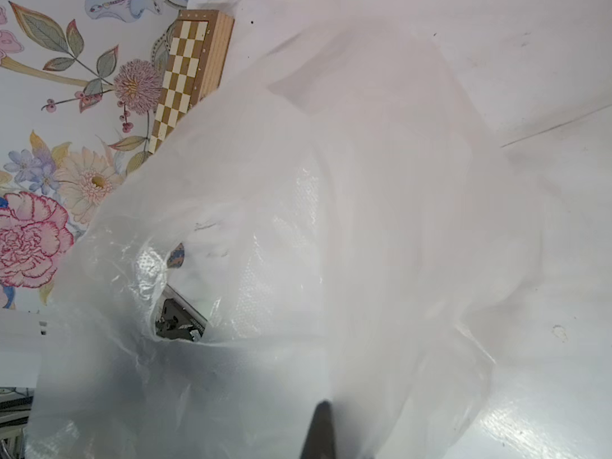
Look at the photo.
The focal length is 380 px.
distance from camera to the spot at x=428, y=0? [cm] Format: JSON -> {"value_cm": 33.0}
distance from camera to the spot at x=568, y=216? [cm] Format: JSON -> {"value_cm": 24.7}
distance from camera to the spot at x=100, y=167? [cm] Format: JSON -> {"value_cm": 71.4}
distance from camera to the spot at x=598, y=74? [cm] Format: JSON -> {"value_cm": 23.8}
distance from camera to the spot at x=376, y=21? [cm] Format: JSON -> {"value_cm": 36.7}
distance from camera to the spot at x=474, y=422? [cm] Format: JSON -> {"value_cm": 28.6}
